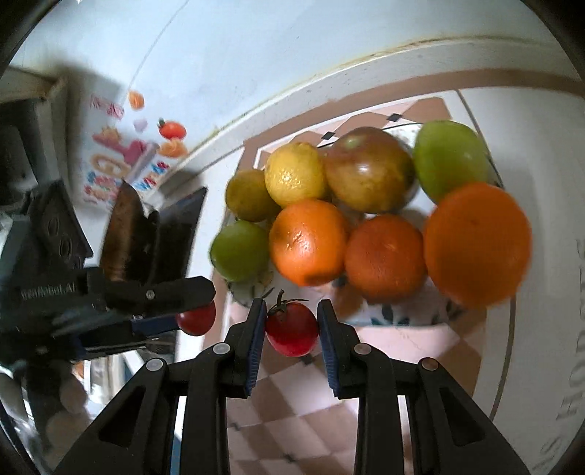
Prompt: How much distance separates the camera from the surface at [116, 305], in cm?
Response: 8.7cm

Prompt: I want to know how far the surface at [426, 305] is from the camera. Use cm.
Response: 11.9cm

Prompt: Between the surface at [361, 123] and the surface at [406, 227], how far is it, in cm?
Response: 16.6cm

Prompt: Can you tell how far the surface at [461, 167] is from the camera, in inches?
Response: 3.6in

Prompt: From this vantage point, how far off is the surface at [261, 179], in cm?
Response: 20.4cm

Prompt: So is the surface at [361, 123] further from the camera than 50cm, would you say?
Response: no

